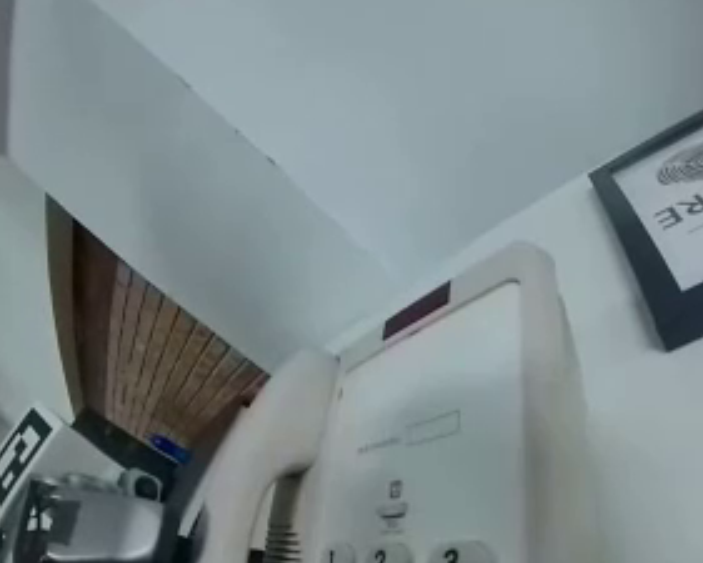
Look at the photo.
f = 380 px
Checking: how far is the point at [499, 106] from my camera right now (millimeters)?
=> ~333 millimeters
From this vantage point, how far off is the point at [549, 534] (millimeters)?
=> ~54 millimeters
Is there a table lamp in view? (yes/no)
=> no
